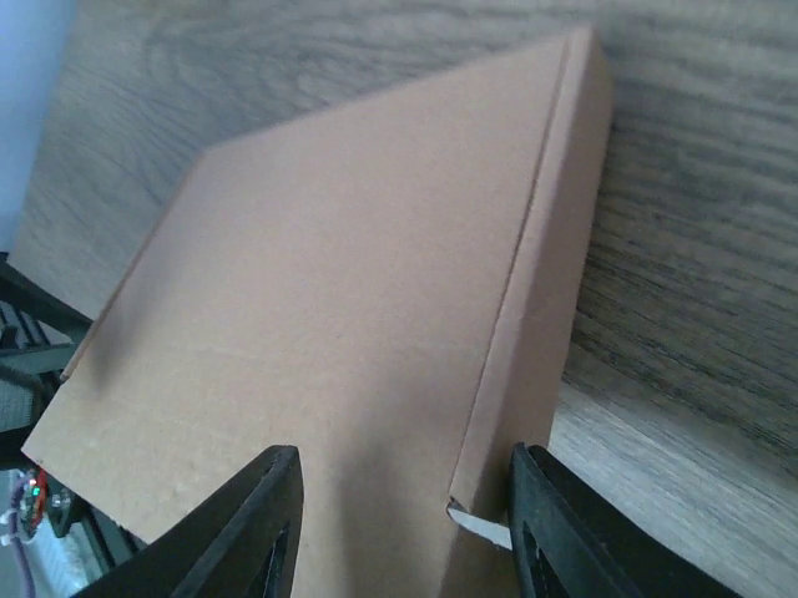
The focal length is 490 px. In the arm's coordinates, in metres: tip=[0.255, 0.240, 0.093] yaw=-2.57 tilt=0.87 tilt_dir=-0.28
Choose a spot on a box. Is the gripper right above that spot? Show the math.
Box: at (350, 292)
Where the gripper would land: (418, 471)
Offset right in the image ~ -0.035 m
Offset up in the image ~ 0.043 m
Image right, in the arm's axes = (cos(yaw), sin(yaw)) = (cos(-2.57), sin(-2.57)) = (-0.841, -0.541)
Image up, in the arm's axes = (-sin(yaw), cos(yaw)) = (0.541, -0.841)
Move = offset right * image right + offset up * image up = -0.035 * (-0.841, -0.541) + 0.043 * (0.541, -0.841) = (0.053, -0.017) m
Goal = tip + move = (0.255, 0.240) + (0.053, -0.017) = (0.308, 0.223) m
Distance to move = sqrt(0.053**2 + (-0.017)**2) = 0.056 m
Lined up (within 0.02 m)? 0.056 >= 0.02, so no
